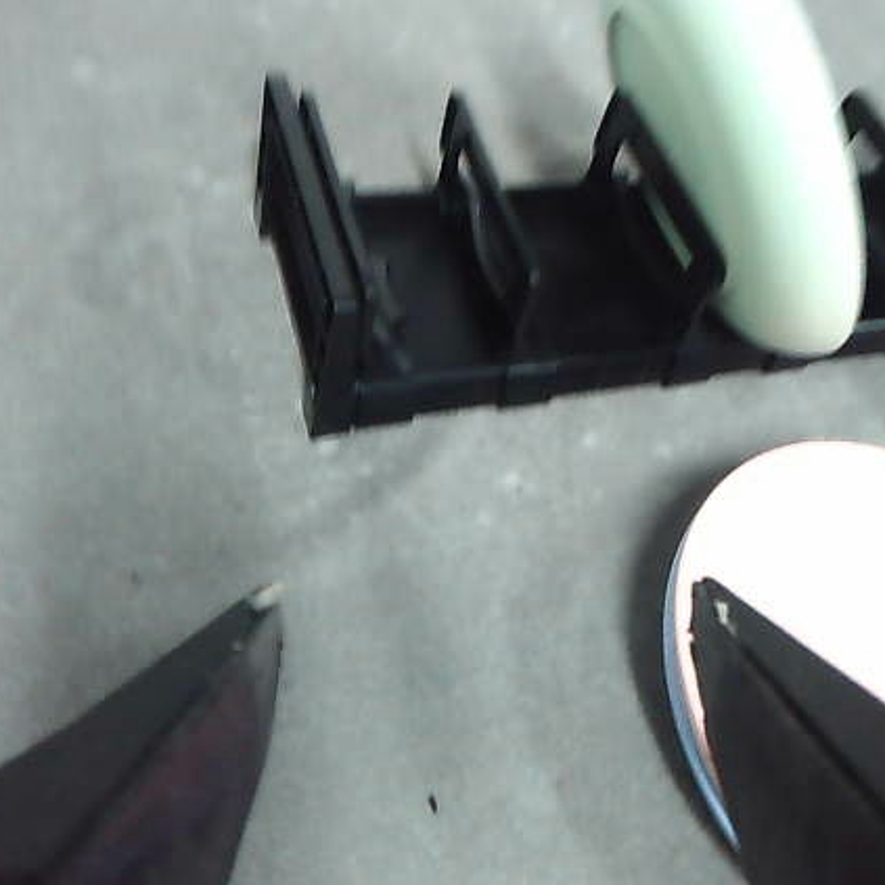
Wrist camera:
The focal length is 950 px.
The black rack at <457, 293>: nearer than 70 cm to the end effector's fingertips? yep
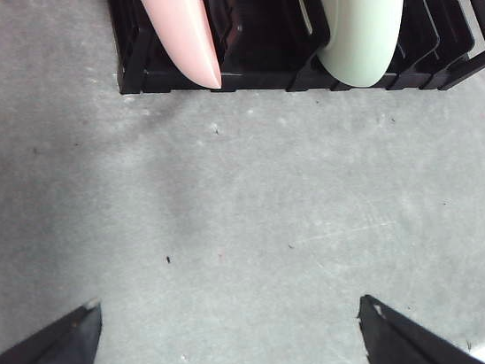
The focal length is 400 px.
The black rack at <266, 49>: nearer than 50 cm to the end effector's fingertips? yep
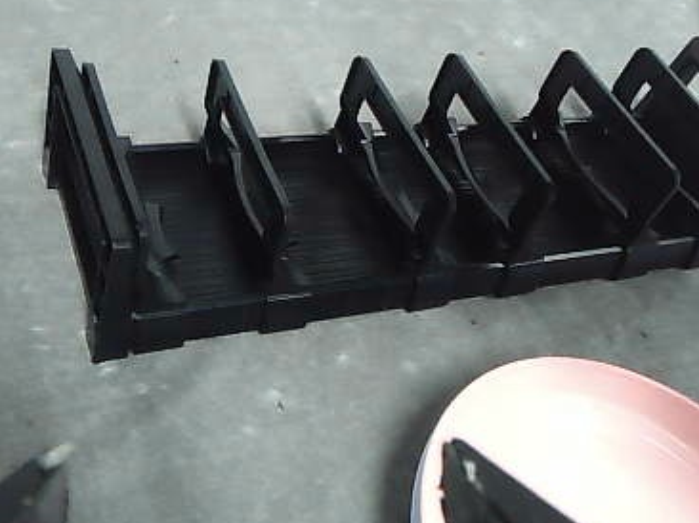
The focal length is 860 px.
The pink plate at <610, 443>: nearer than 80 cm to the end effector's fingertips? yep
